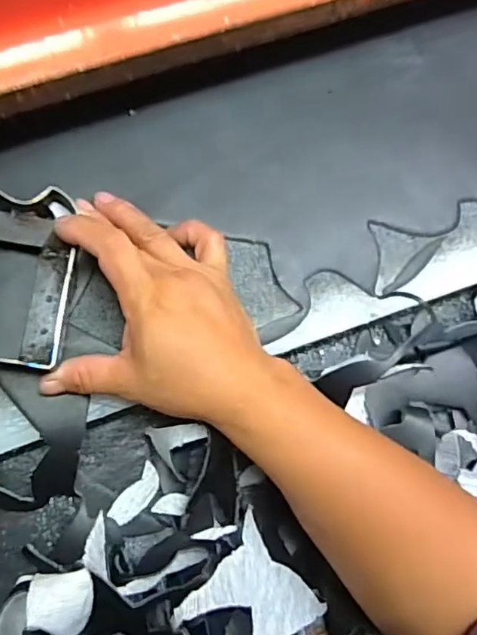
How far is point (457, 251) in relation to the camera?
42.7 cm

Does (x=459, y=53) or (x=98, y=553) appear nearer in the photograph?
(x=98, y=553)

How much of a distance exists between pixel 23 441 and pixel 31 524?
0.209ft

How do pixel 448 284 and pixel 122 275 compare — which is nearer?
pixel 122 275

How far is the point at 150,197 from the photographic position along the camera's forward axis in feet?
1.261

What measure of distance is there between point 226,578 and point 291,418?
0.323 ft

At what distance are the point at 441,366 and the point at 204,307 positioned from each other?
0.693 feet

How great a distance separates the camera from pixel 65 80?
12.76 inches

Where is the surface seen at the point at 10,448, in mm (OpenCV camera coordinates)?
(-144, 83, 339)

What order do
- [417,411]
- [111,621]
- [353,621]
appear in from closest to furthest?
[111,621], [353,621], [417,411]

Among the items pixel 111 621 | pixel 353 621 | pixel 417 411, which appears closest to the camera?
pixel 111 621

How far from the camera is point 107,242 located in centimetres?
30.7

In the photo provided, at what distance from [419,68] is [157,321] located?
0.884ft

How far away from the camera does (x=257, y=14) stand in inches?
13.61

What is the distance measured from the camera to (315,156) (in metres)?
0.412

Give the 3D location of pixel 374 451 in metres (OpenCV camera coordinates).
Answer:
(0.076, 0.077, 0.320)

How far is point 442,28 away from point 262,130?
0.145 m

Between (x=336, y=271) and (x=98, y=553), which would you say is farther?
(x=336, y=271)

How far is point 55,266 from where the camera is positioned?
0.344 metres

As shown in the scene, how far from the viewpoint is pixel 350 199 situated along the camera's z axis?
413 mm

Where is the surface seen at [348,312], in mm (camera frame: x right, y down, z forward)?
(74, -1, 402)

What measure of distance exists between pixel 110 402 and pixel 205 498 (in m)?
0.098

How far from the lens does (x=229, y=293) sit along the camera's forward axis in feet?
1.156
